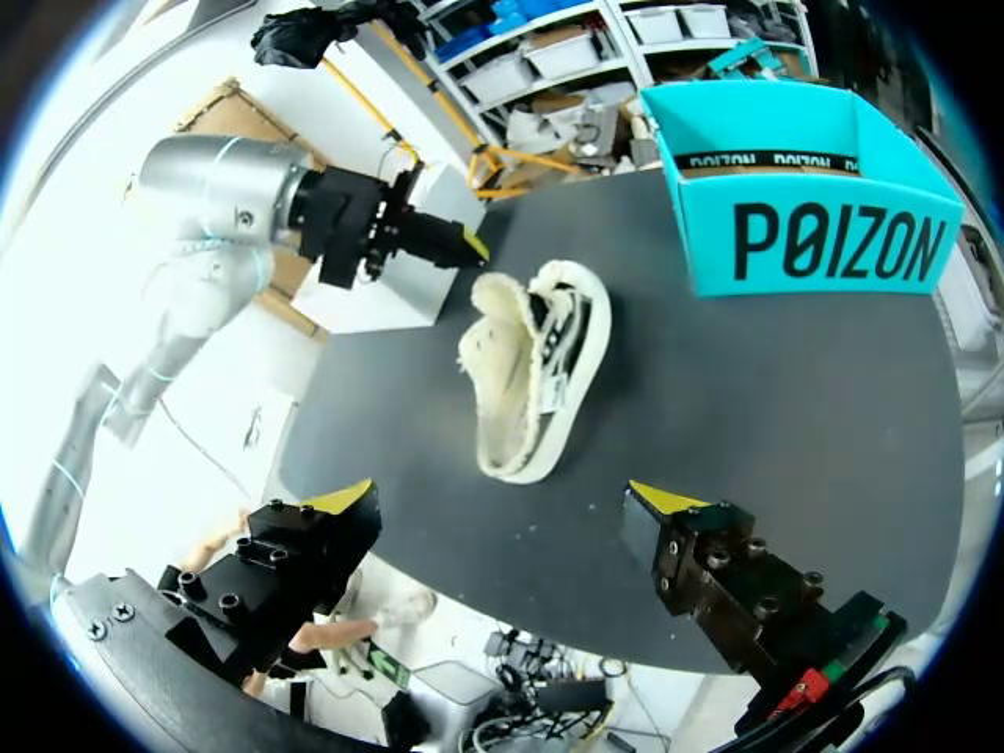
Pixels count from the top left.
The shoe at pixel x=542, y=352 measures 13.3 cm across.
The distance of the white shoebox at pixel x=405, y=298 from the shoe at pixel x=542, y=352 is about 28.6 cm.
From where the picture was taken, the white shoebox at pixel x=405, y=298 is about 48.8 cm away.
